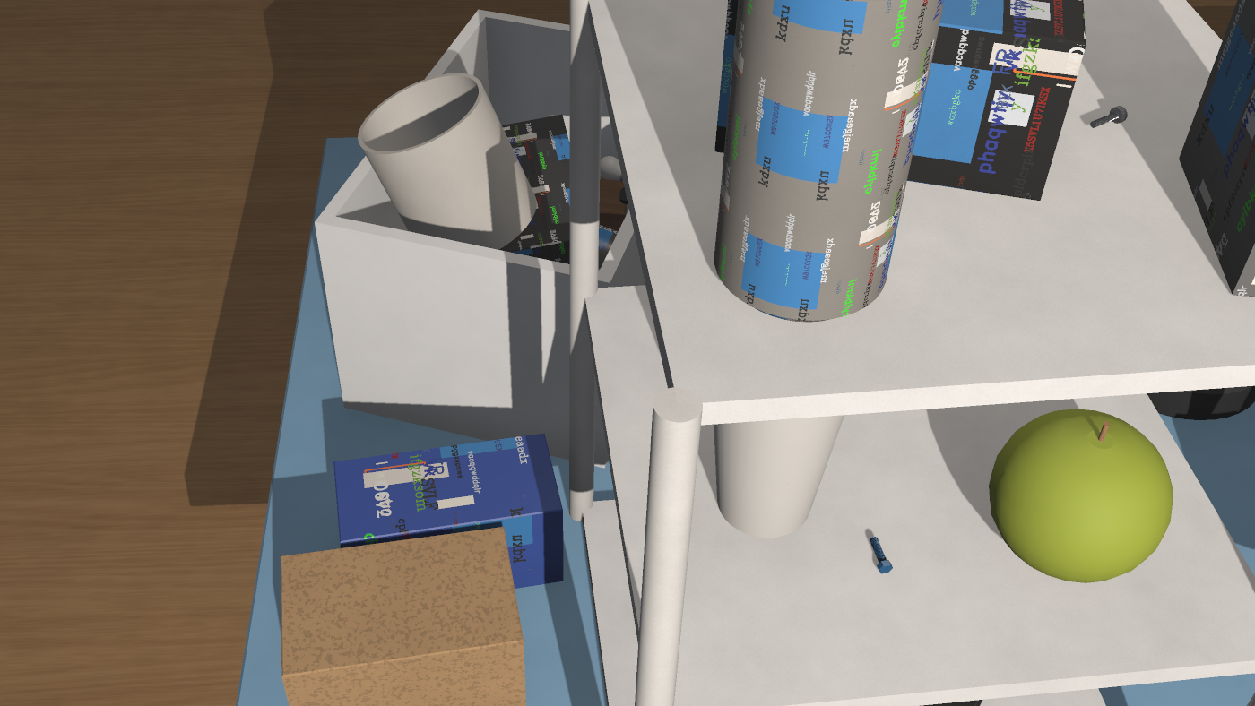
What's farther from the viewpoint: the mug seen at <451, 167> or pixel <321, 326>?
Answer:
pixel <321, 326>
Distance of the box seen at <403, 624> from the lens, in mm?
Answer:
752
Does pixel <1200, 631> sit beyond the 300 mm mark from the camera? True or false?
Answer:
true
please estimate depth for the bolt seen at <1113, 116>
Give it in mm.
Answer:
574
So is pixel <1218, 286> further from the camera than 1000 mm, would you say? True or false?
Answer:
false
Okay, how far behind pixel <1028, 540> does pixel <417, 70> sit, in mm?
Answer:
2265
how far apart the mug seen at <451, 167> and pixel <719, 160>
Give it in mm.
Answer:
359
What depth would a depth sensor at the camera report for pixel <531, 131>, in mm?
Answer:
1011
